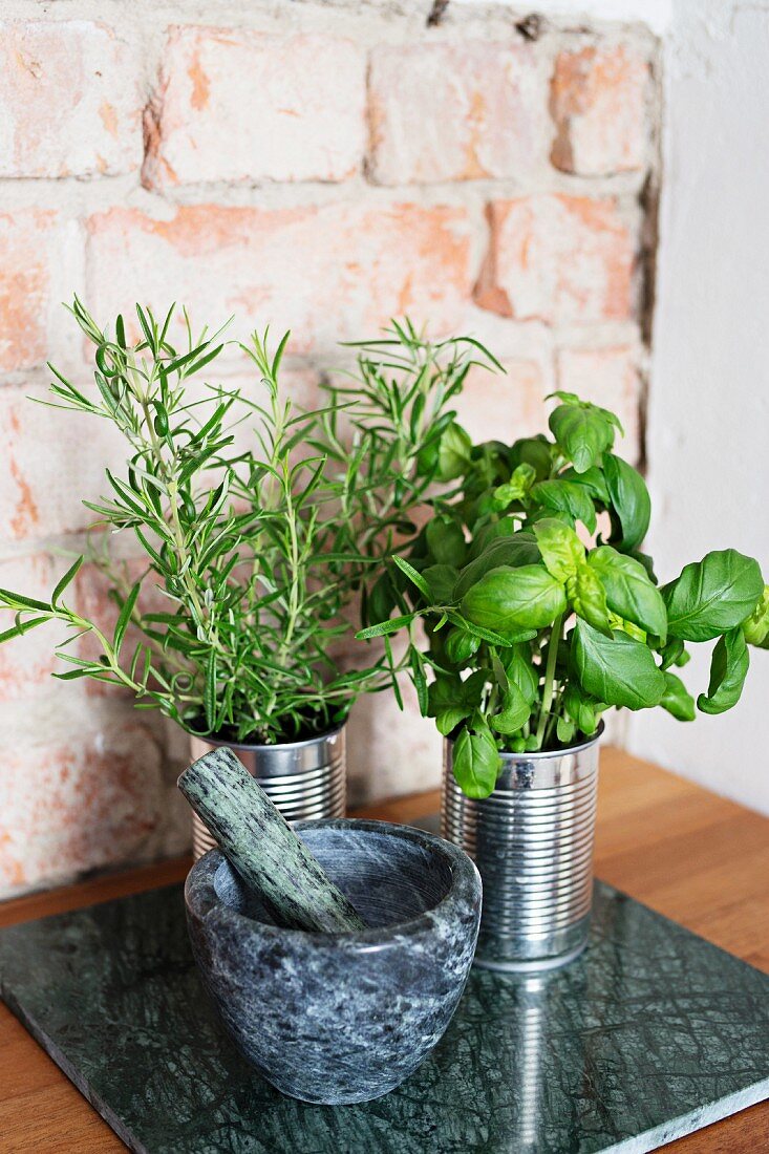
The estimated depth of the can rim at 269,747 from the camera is 93.4 centimeters.
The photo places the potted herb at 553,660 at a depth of 92.0 centimeters.
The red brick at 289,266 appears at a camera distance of 105.1 centimeters.
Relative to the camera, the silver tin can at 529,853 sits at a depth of 93.5 centimeters.
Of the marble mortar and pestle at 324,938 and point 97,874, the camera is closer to the marble mortar and pestle at 324,938.
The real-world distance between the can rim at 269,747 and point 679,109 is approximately 49.4 centimeters.
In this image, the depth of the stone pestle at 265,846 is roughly 85.3 centimeters.
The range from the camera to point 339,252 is 106.9 centimeters.
